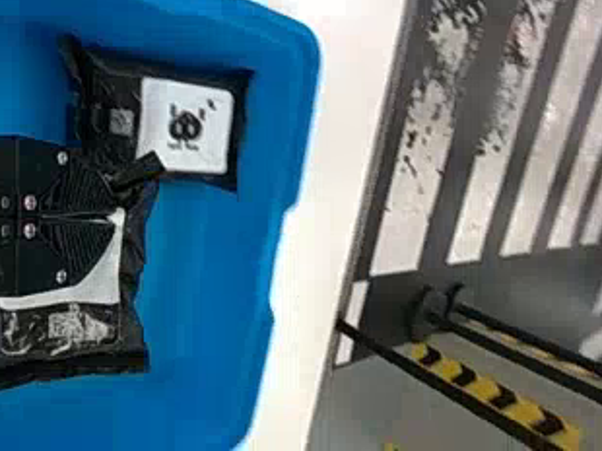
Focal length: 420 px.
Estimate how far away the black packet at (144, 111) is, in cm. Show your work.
Physical size ≈ 11.1 cm
Opposite edges: (75, 100), (243, 128)
Apparent size = √((243 − 75)² + (128 − 100)²) = 170 px
Depth = focal length × physical size ÷ apparent size = 420 × 11.1 ÷ 170 = 27.4 cm
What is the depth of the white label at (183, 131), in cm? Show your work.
Physical size ≈ 5.6 cm
Opposite edges: (179, 171), (189, 85)
Apparent size = √((189 − 179)² + (171 − 85)²) = 87 px
Depth = focal length × physical size ÷ apparent size = 420 × 5.6 ÷ 87 = 27.0 cm
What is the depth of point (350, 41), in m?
0.394
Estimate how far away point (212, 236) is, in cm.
33.7
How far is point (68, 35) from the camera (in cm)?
25.0
